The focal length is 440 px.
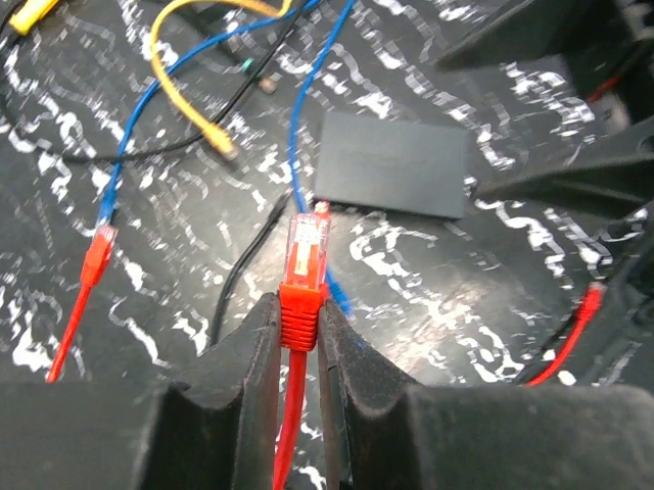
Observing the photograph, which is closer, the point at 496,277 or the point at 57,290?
the point at 57,290

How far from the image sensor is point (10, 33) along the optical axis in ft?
1.556

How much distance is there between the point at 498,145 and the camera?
51.1cm

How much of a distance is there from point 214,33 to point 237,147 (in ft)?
0.468

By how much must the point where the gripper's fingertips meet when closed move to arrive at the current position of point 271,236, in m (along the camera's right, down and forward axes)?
(-0.049, -0.028, 0.314)

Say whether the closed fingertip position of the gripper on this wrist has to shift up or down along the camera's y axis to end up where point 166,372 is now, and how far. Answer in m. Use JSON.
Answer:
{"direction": "down", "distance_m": 0.106}

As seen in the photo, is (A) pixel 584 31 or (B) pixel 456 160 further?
(B) pixel 456 160

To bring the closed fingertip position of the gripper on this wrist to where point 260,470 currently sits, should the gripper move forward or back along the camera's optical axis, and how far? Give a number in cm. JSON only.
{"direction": "back", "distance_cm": 7.1}

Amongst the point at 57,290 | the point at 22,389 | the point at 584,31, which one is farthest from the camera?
the point at 57,290

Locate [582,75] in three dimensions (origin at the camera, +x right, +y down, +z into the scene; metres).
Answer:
(0.149, -0.099, 0.263)

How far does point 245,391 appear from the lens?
6.8 cm

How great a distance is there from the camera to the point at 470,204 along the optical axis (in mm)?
494

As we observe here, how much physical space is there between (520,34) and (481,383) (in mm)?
334

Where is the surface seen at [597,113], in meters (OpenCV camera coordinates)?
(0.318, -0.155, 0.533)

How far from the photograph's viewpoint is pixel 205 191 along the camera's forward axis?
1.522 ft

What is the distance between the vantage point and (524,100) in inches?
20.73

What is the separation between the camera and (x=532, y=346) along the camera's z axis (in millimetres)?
471

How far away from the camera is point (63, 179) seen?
45.0 centimetres

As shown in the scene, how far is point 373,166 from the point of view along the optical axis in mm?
463

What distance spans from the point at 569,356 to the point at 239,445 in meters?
0.506

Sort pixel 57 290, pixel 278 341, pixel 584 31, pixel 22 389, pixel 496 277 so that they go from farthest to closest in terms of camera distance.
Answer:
pixel 496 277 > pixel 57 290 > pixel 584 31 > pixel 278 341 > pixel 22 389

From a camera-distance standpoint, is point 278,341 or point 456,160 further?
point 456,160

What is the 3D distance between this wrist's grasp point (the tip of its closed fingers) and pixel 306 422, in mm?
321

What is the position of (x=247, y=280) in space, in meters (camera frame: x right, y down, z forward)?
(-0.082, 0.036, 0.451)

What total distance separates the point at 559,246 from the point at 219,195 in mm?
375

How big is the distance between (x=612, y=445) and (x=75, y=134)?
53.5 centimetres

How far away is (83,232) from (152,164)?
10.0 cm
